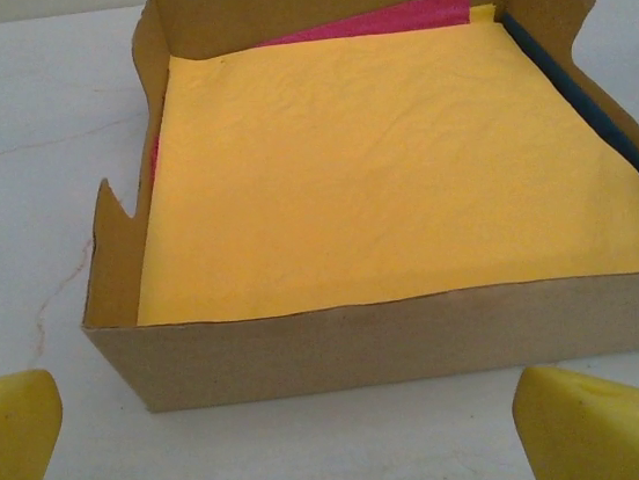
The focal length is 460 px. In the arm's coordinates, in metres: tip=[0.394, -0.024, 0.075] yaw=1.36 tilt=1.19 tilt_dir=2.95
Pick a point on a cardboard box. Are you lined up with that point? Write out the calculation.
Cardboard box: pixel (180, 365)
Going straight down, the gripper lands at: (297, 473)
Error right in the picture ≈ -0.030 m
Error up in the picture ≈ 0.018 m
Picture right, in the arm's axes = (cos(yaw), sin(yaw)) = (cos(1.36), sin(1.36)) = (0.209, 0.978)
Picture up, in the arm's axes = (-sin(yaw), cos(yaw)) = (-0.978, 0.209)
Move = error right * picture right + error up * picture up = -0.030 * (0.209, 0.978) + 0.018 * (-0.978, 0.209) = (-0.024, -0.026) m
New position = tip + move = (0.394, -0.024) + (-0.024, -0.026) = (0.370, -0.050) m
Distance to move = sqrt((-0.024)^2 + (-0.026)^2) = 0.035 m
Lined up (within 0.02 m)? 0.035 >= 0.02, so no
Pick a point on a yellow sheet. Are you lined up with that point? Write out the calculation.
Yellow sheet: pixel (406, 165)
Going straight down, the gripper lands at: (297, 473)
Error right in the picture ≈ 0.053 m
Error up in the picture ≈ 0.119 m
Picture right, in the arm's axes = (cos(yaw), sin(yaw)) = (cos(1.36), sin(1.36)) = (0.209, 0.978)
Picture up, in the arm's axes = (-sin(yaw), cos(yaw)) = (-0.978, 0.209)
Move = error right * picture right + error up * picture up = 0.053 * (0.209, 0.978) + 0.119 * (-0.978, 0.209) = (-0.105, 0.077) m
New position = tip + move = (0.394, -0.024) + (-0.105, 0.077) = (0.289, 0.053) m
Distance to move = sqrt((-0.105)^2 + 0.077^2) = 0.130 m
Lined up (within 0.02 m)? 0.130 >= 0.02, so no
